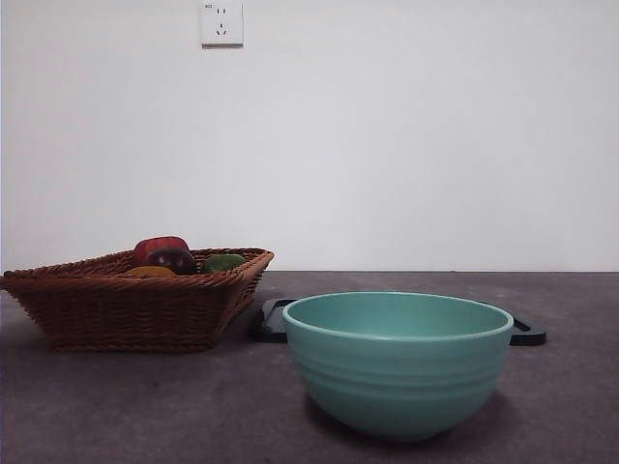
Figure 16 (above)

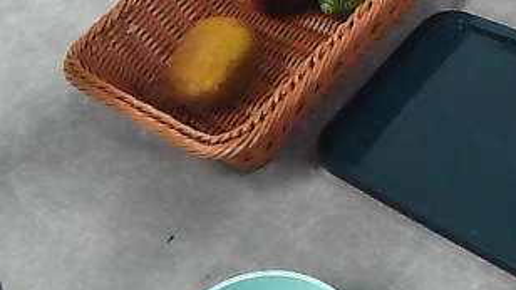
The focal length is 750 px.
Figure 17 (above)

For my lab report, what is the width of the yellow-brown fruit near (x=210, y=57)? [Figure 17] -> Measured across, the yellow-brown fruit near (x=210, y=57) comes to 6.5 cm.
